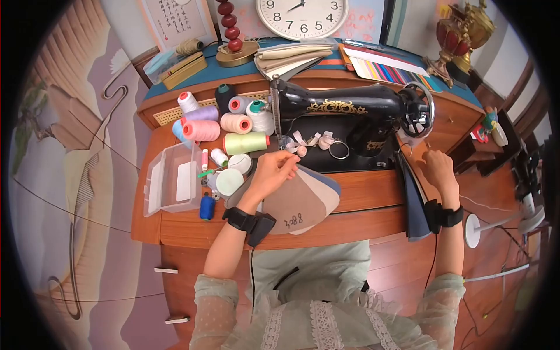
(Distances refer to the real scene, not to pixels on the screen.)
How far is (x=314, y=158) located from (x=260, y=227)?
0.850 feet

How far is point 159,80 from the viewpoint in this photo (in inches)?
18.92

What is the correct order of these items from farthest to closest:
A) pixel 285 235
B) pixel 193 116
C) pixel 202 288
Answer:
pixel 193 116
pixel 285 235
pixel 202 288

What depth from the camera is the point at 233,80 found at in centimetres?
43.3

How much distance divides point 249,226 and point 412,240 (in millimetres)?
362

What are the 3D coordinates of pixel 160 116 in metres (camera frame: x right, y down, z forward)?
(-0.449, -0.234, 0.508)

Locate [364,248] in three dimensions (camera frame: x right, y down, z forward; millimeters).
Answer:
(286, 240, 558)

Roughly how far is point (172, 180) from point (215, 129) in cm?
18.5

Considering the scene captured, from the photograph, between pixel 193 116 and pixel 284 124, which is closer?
pixel 284 124

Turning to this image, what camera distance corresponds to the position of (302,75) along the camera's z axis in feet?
1.355

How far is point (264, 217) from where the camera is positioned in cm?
32.9

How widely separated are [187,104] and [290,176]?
353 millimetres

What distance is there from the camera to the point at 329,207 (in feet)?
1.221

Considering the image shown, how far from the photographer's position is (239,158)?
1.434ft

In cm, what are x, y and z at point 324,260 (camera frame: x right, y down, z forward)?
(14.5, 28.2, 57.4)

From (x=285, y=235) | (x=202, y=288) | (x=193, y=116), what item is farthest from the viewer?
(x=193, y=116)

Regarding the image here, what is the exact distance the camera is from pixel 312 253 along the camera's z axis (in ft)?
1.955

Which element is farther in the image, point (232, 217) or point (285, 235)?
point (285, 235)

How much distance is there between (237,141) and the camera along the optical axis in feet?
1.327

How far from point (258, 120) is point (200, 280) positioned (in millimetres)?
369

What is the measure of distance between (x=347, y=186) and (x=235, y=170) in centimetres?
26.2

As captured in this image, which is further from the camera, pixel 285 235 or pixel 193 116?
pixel 193 116

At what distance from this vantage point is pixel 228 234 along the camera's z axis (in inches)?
12.37
